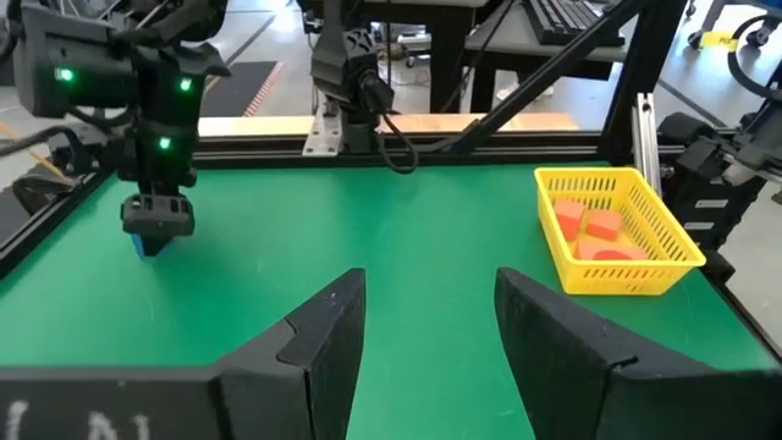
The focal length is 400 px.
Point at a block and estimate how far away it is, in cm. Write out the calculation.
Location: (568, 209)
Opposite edges: (569, 201), (569, 240)
Span in pixels = 240 − 201 = 39 px
Real span ≈ 4.3 cm
Depth = focal length × real span ÷ span in pixels = 400 × 4.3 ÷ 39 = 44.1 cm
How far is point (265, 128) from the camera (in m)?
0.656
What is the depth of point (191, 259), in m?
0.423
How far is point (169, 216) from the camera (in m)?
0.343
